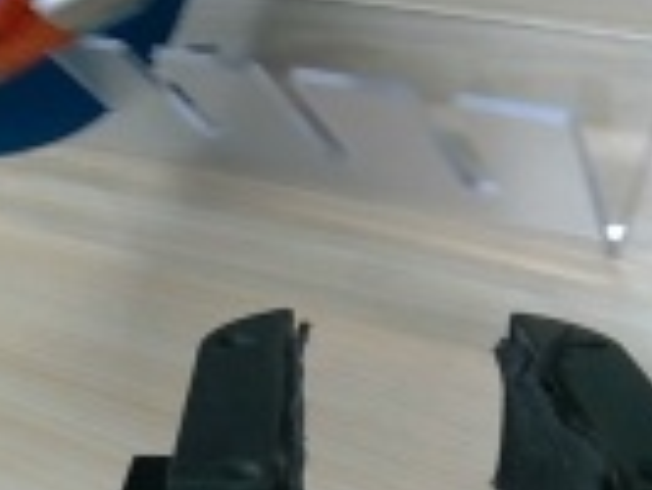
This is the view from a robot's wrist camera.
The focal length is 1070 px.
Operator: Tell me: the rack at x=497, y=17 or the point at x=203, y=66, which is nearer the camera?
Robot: The point at x=203, y=66
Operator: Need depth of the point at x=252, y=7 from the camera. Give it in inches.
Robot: About 13.6in
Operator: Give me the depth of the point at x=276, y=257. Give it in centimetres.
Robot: About 30.3cm
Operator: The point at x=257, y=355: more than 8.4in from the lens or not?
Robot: No
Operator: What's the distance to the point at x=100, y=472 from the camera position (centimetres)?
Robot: About 29.3cm
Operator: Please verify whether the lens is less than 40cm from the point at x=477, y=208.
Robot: Yes
